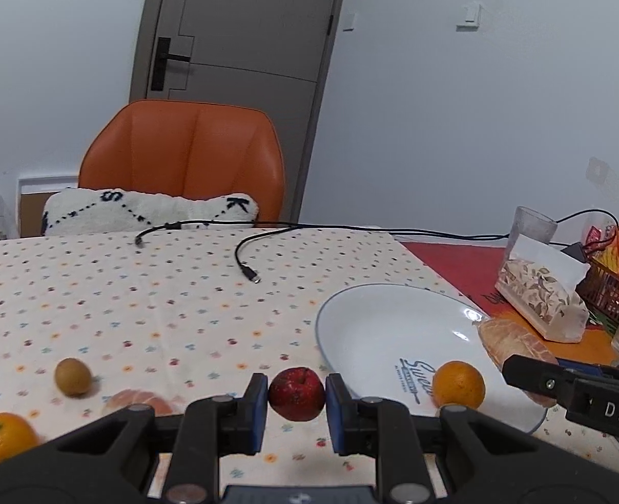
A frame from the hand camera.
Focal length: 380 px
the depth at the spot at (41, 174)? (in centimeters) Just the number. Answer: 132.9
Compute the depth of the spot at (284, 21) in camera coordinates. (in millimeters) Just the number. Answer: 1527
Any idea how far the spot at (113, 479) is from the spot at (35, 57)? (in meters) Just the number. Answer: 1.738
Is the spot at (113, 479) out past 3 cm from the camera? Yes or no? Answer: Yes.
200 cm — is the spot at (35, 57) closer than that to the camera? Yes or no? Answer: Yes.
